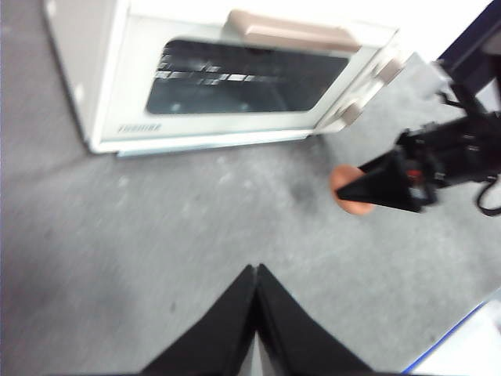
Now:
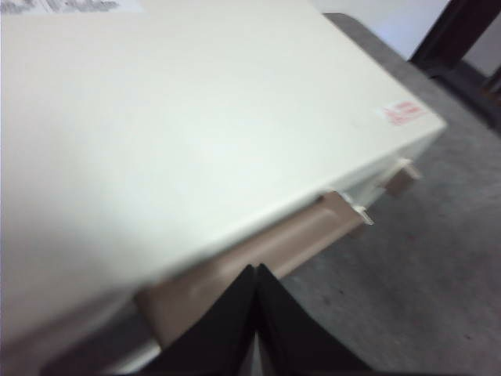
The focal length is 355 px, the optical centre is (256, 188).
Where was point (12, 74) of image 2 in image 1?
out of view
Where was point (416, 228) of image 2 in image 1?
hidden
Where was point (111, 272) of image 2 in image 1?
out of view
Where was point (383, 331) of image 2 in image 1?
hidden
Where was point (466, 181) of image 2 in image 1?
hidden
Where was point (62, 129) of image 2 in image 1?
out of view
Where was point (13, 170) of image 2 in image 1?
out of view
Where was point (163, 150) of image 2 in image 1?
out of view
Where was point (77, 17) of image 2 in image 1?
out of view
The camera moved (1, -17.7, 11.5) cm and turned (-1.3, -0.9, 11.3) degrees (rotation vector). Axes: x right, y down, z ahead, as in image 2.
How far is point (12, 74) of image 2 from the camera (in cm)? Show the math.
Same point in image 1: out of view, so can't triangulate
Estimated depth ≈ 18.4 cm
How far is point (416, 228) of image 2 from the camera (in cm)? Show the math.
Same point in image 1: hidden, so can't triangulate
Estimated depth ≈ 52.4 cm
